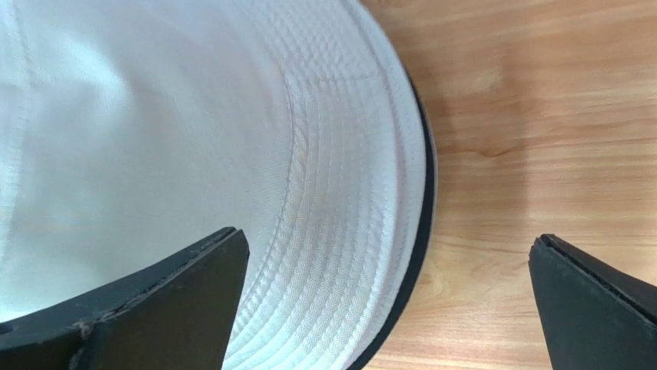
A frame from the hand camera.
From the fingertips, the distance to the hat comes to 111 millimetres.
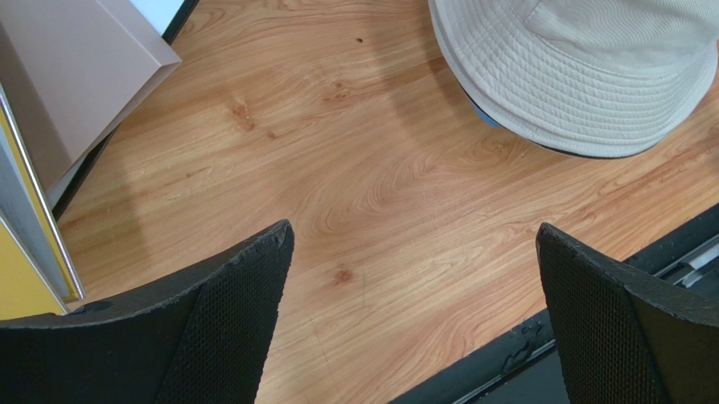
From the fingertips, the distance to the hat comes to 189 millimetres.
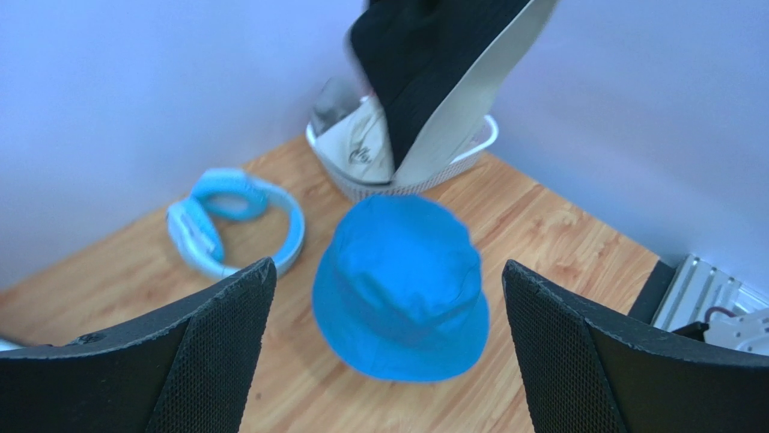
From the fingertips, the distance to the blue bucket hat comes to 246 millimetres.
